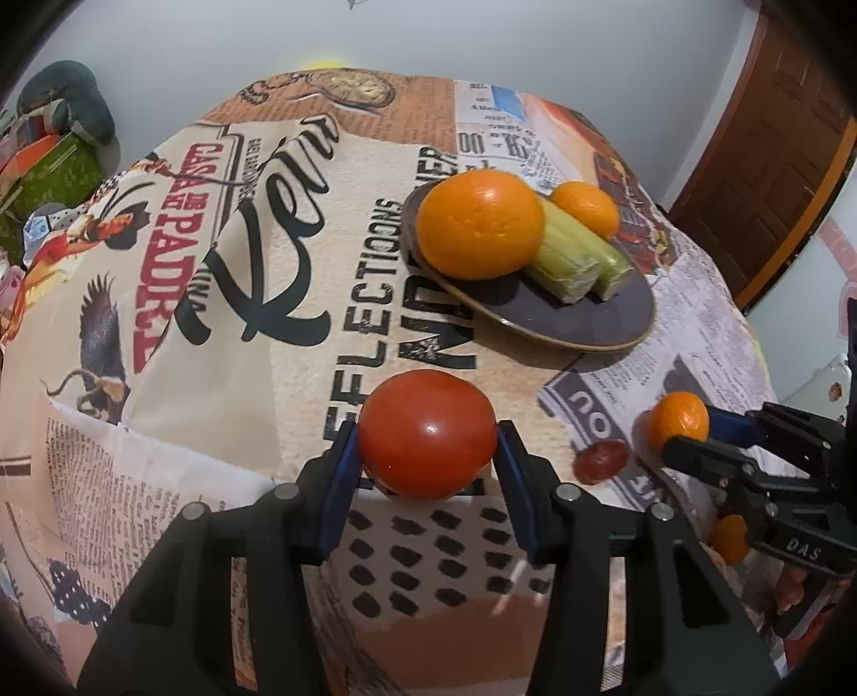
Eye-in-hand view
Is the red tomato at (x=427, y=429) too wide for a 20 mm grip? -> yes
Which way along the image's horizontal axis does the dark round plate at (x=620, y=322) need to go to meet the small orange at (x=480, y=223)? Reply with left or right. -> left
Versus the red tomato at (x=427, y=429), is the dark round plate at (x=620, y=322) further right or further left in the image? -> right
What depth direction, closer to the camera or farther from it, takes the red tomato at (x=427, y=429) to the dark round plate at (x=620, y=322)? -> farther
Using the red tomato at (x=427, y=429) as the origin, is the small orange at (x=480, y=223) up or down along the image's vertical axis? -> up
